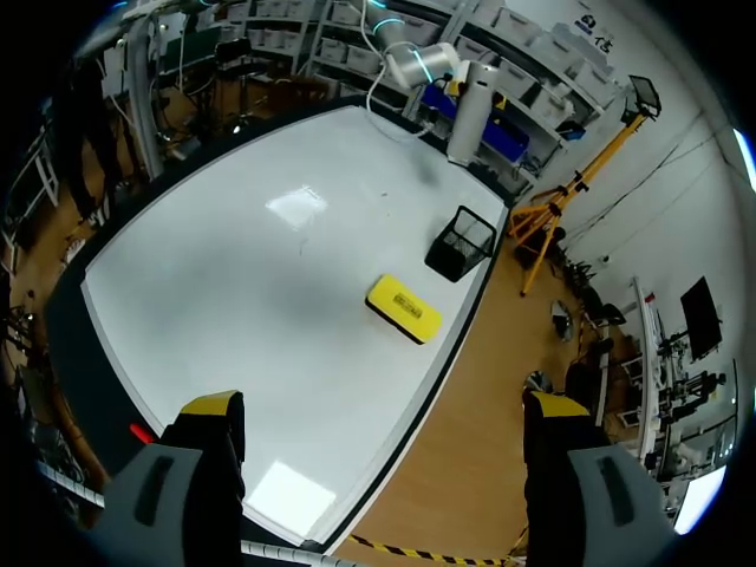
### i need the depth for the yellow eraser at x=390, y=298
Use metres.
0.349 m

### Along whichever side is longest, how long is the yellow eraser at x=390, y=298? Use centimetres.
11.3 cm

